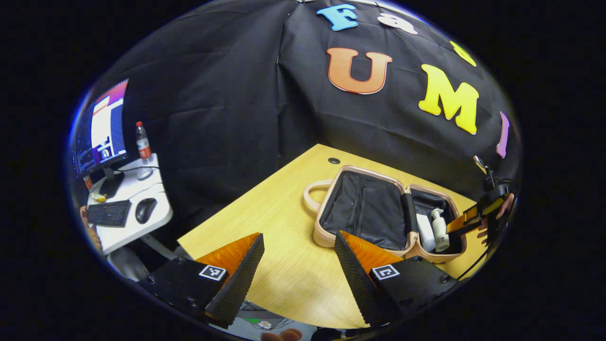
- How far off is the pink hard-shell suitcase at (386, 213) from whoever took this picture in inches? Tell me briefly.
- Maybe 12.3 in.
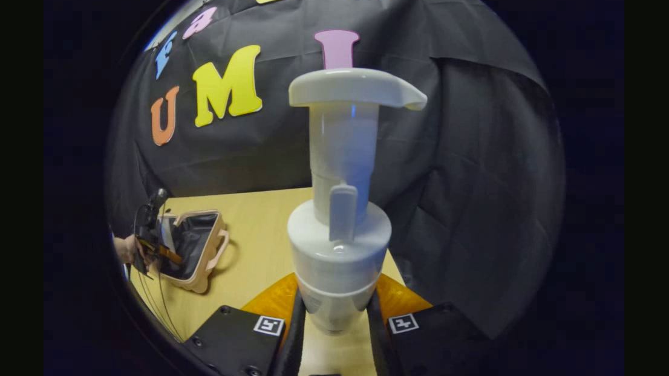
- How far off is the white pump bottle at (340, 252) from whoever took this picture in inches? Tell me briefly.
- Maybe 2.7 in.
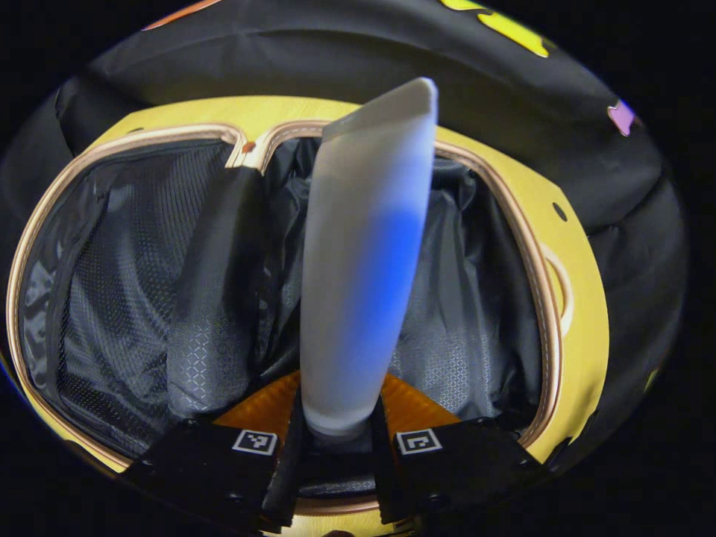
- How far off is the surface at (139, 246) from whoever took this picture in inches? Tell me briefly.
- Maybe 4.1 in.
